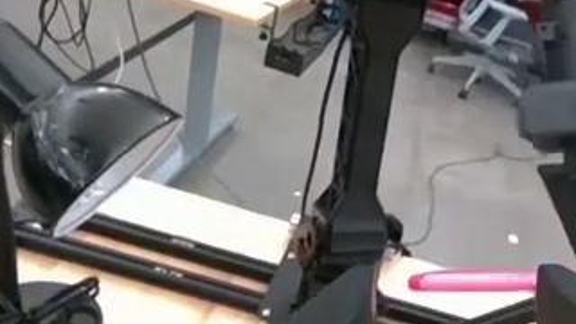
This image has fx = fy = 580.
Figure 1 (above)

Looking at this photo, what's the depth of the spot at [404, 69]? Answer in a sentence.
The distance from the camera to the spot at [404, 69] is 398 centimeters.
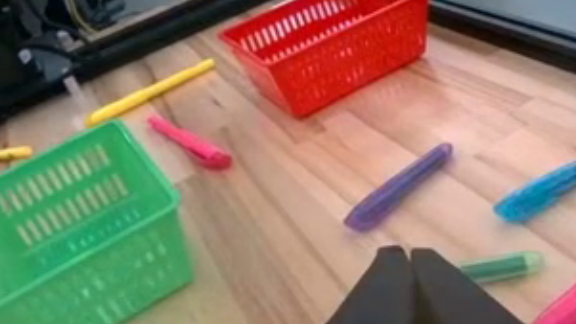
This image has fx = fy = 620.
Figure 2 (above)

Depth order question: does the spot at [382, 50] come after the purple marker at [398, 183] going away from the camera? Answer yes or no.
Yes.
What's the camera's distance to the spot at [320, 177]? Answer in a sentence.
The camera sees the spot at [320, 177] at a depth of 41 centimeters.
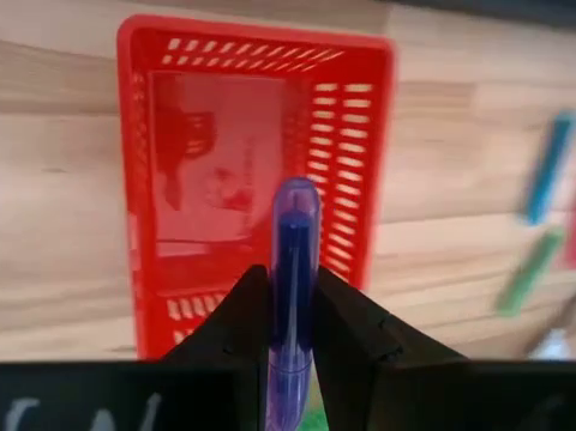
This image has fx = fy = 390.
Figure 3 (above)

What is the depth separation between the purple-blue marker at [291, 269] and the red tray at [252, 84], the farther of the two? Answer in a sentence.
Behind the purple-blue marker at [291, 269], at a greater camera distance, sits the red tray at [252, 84], by 11 centimeters.
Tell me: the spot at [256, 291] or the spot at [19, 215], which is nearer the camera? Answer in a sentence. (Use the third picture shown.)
Out of the spot at [256, 291] and the spot at [19, 215], closest to the camera is the spot at [256, 291].
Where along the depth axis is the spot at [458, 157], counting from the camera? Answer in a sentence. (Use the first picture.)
Measured from the camera, the spot at [458, 157] is 303 centimeters away.
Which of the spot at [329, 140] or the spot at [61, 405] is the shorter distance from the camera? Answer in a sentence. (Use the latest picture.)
Looking at the spot at [329, 140] and the spot at [61, 405], what sits nearer the lens is the spot at [61, 405].
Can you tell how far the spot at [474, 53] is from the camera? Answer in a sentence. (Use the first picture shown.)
The z-distance from the camera to the spot at [474, 53] is 408 centimeters.
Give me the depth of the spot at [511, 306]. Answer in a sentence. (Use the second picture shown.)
The spot at [511, 306] has a depth from the camera of 27 centimeters.
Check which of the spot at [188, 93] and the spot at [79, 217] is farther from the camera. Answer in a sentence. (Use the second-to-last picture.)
Of the spot at [188, 93] and the spot at [79, 217], the one with the larger depth is the spot at [188, 93].
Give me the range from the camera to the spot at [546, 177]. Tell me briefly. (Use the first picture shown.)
The spot at [546, 177] is at a depth of 28 centimeters.
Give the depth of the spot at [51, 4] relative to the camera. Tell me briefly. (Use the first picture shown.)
The spot at [51, 4] is at a depth of 198 centimeters.
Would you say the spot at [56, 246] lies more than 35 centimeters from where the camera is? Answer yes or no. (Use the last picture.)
No.
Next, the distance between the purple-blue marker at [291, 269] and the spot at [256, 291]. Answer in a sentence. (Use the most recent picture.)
The distance of the purple-blue marker at [291, 269] from the spot at [256, 291] is about 1 centimeter.
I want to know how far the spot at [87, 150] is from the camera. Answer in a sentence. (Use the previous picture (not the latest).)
Relative to the camera, the spot at [87, 150] sits at a depth of 43 centimeters.
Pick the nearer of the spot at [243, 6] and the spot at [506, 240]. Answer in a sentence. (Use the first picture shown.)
Of the spot at [243, 6] and the spot at [506, 240], the one in front from the camera's view is the spot at [243, 6].
